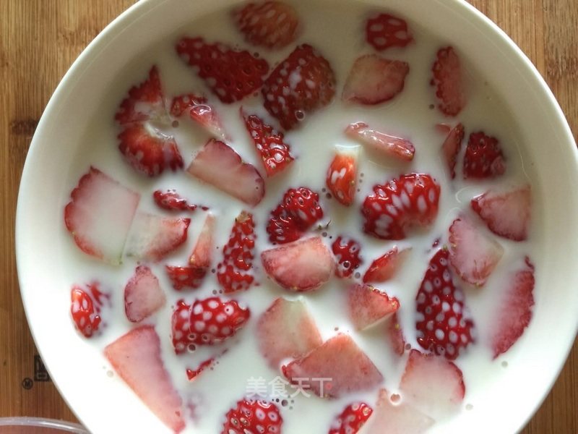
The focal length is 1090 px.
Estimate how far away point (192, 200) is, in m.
0.305
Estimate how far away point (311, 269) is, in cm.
30.2
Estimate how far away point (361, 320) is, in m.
0.303
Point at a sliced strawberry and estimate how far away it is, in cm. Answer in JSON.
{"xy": [441, 311], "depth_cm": 30.2}
